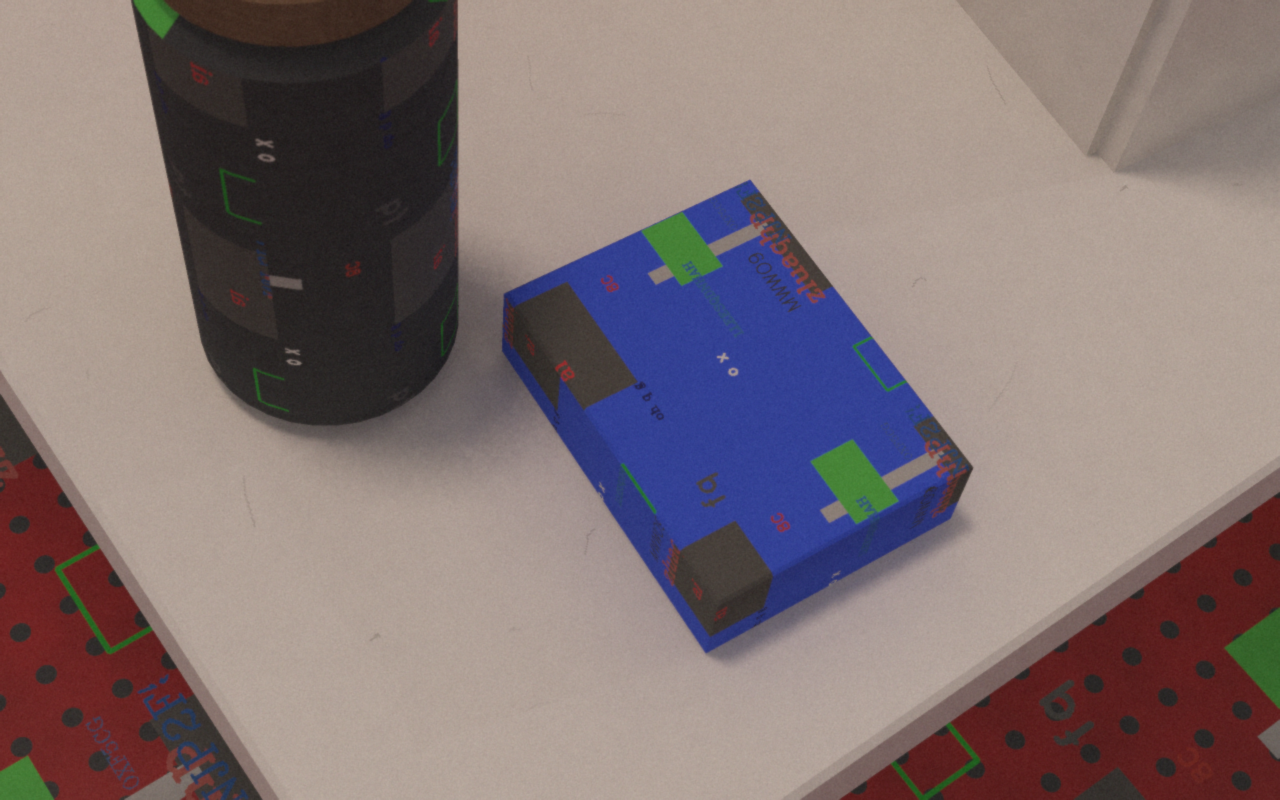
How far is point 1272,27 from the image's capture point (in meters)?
0.513

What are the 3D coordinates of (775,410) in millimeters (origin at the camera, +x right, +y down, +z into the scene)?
(31, 2, 457)

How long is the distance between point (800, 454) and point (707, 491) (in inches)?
0.92

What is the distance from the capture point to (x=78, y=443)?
0.469 meters

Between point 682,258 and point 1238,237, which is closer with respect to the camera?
point 682,258

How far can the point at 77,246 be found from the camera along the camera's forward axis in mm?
497

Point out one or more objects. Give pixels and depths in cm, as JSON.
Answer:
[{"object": "box", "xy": [731, 411], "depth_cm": 45.6}]

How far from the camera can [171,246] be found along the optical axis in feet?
1.638

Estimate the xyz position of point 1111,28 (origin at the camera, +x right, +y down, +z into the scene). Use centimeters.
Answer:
(11.7, -9.2, 50.3)

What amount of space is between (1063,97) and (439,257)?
0.188 metres

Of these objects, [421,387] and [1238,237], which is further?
[1238,237]

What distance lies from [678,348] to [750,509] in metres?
0.044

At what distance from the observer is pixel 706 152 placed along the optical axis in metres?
0.527

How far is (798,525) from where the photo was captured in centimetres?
44.2

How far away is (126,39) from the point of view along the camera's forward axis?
53.1cm

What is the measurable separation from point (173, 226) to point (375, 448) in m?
0.081

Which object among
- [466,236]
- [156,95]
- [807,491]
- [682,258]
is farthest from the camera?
[466,236]

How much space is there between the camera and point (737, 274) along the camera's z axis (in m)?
0.475
